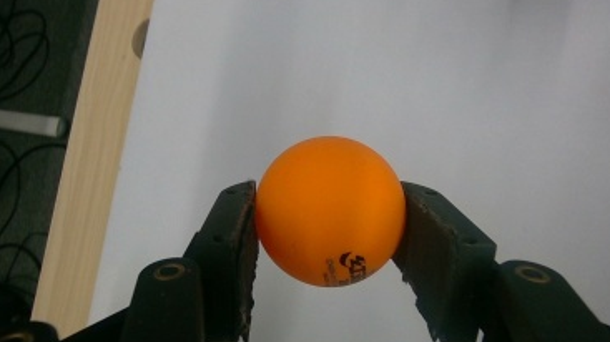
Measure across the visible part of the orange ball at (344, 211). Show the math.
Real size ≈ 3.5 cm
Edges: (256, 211), (404, 211)
Size in the image = 404 − 256 = 148 px
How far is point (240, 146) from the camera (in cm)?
33.9
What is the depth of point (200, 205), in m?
0.344
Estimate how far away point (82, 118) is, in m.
0.420
